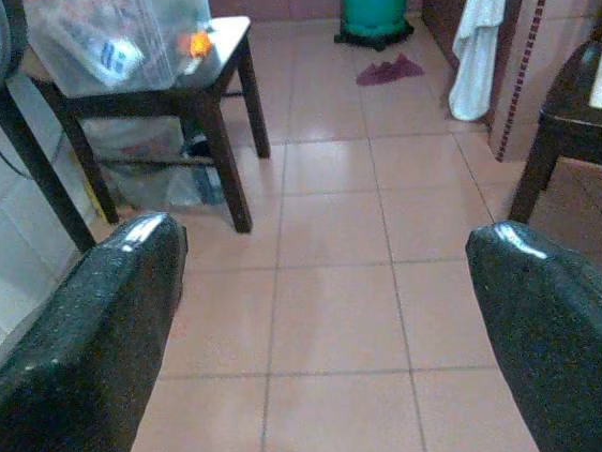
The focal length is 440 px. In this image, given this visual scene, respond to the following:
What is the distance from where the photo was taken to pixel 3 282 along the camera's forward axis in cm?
90.7

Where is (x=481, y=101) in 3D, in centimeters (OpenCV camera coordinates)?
(56.2, -38.8, 134.5)

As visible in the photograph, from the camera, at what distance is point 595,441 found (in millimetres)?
63

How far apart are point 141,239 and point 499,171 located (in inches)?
51.04

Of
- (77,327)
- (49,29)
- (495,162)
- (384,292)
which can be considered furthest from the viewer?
(495,162)

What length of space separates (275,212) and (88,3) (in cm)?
62.9

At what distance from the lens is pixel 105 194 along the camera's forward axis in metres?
1.139

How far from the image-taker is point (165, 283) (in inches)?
3.48

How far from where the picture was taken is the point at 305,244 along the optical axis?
1.091m

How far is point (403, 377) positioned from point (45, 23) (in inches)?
36.45

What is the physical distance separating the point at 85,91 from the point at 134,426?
97.1cm

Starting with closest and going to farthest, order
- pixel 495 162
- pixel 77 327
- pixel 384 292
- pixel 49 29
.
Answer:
pixel 77 327, pixel 49 29, pixel 384 292, pixel 495 162

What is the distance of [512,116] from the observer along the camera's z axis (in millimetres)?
1166

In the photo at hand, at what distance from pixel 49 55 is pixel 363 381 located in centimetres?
87.0

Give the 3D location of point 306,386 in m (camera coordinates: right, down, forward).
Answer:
(0.012, 0.310, 0.843)

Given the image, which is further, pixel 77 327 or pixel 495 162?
pixel 495 162

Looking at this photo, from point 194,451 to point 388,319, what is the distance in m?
0.451

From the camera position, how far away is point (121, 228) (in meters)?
0.085

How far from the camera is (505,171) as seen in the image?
48.07 inches

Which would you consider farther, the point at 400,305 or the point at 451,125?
the point at 451,125

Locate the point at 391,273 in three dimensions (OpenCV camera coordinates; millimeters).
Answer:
(209, 110, 1002)

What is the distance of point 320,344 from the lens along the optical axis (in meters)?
0.898

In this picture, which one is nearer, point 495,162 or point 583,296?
point 583,296
